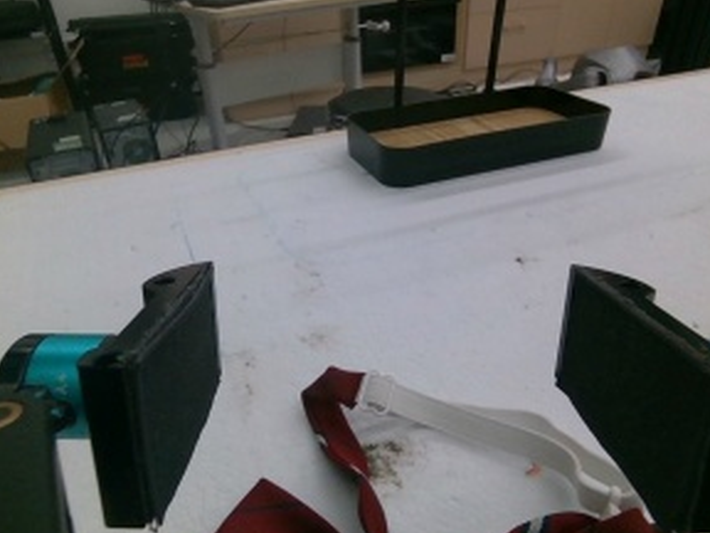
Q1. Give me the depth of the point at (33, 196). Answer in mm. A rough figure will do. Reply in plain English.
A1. Around 402 mm.

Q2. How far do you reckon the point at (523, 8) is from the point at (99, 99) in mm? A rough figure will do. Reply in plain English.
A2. My estimate is 2207 mm.

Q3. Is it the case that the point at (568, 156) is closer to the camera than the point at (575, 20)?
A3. yes

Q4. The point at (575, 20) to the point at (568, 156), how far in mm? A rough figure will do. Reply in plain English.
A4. About 3059 mm.

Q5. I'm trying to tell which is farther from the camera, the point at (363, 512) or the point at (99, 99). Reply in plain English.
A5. The point at (99, 99) is more distant.

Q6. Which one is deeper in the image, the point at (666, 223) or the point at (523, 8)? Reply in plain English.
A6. The point at (523, 8) lies farther out.

